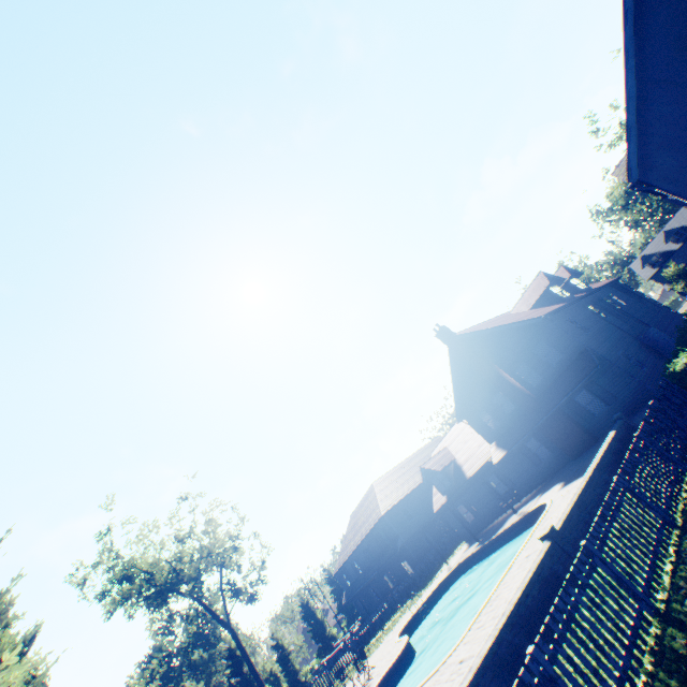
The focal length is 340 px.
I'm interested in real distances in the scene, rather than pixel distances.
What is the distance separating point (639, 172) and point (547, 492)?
1694 centimetres

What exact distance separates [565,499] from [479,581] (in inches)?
489

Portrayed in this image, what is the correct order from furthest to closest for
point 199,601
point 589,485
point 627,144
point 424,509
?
point 424,509, point 199,601, point 627,144, point 589,485

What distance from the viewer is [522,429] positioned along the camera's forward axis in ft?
76.6

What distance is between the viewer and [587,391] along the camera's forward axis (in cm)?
2072

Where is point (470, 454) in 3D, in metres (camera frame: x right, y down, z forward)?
(10.90, 9.52, 29.44)

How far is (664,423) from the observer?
10203mm

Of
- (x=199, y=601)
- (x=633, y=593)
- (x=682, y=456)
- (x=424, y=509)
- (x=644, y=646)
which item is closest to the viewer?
(x=644, y=646)

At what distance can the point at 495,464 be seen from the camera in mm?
25250

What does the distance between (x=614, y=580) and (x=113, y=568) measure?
1619 inches

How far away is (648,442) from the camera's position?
921cm

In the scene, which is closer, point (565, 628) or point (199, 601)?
point (565, 628)

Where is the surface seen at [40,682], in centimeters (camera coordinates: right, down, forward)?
(-1279, 1429, 1449)

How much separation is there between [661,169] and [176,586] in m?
43.4

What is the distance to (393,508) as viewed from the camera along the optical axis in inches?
1558

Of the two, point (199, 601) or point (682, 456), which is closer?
point (682, 456)

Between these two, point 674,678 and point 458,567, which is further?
point 458,567

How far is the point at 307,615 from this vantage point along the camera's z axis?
50.6 m

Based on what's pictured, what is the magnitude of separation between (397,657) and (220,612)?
28.1m

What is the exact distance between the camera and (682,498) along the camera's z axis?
7.87 meters

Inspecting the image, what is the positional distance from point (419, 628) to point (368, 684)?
6681mm

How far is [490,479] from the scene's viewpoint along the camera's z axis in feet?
90.2

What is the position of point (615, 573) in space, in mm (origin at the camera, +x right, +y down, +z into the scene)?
(4741, 4011, 5984)
